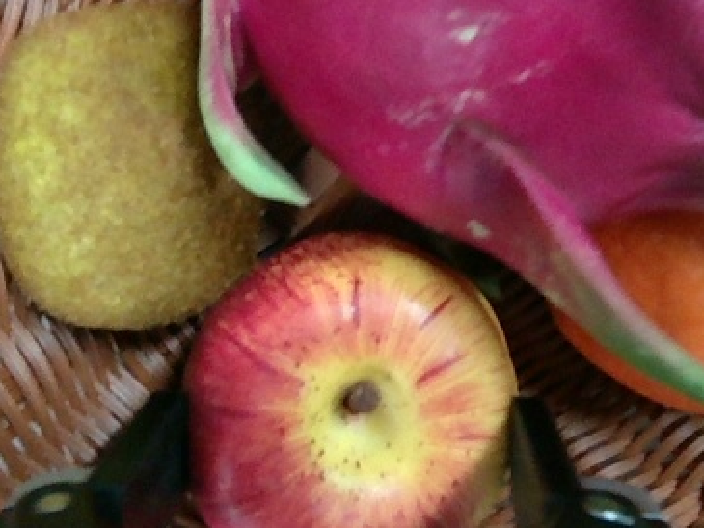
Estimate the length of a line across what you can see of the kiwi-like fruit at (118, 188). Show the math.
True size ~ 6.5 cm
Edges: (57, 14), (166, 325)
Size in pixels = sqrt((166 - 57)**2 + (325 - 14)**2) = 330 px
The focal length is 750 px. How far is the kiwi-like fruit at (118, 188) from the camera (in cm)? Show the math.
Distance from the camera = focal length * true size / size in pixels = 750 * 6.5 / 330 = 14.8 cm
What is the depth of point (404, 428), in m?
0.143
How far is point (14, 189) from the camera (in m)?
0.137
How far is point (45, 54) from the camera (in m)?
0.140
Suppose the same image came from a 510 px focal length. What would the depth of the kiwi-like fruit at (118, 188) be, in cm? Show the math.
Distance from the camera = focal length * true size / size in pixels = 510 * 6.5 / 330 = 10.0 cm
